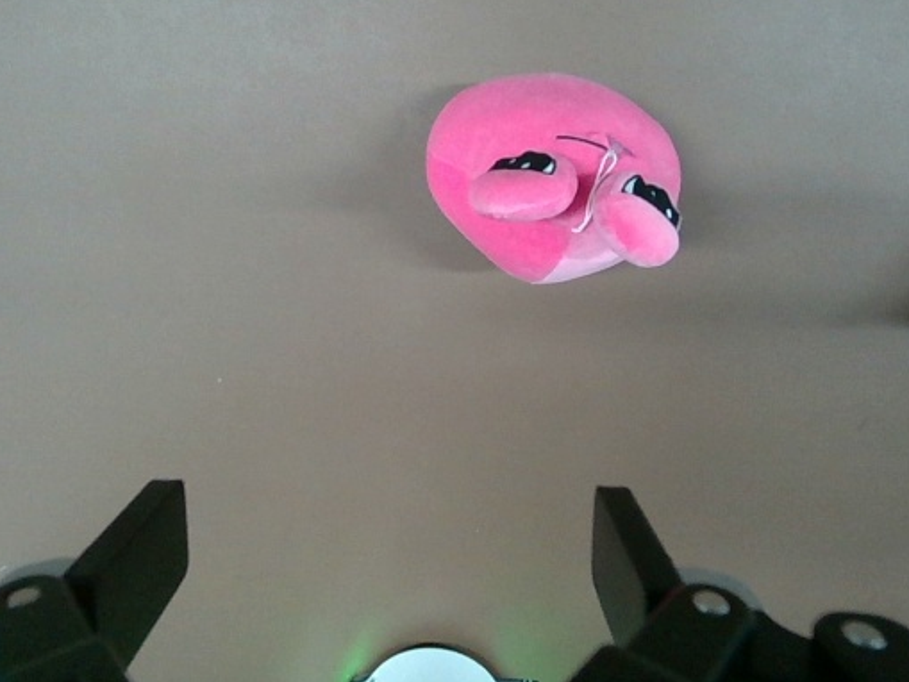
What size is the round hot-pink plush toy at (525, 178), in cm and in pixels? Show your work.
Actual span ≈ 18.2 cm
Opposite edges: (427, 178), (679, 178)
Apparent span = 679 − 427 = 252 px
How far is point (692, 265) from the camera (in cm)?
58.6
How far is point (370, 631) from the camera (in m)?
0.685
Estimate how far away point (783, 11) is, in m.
0.538
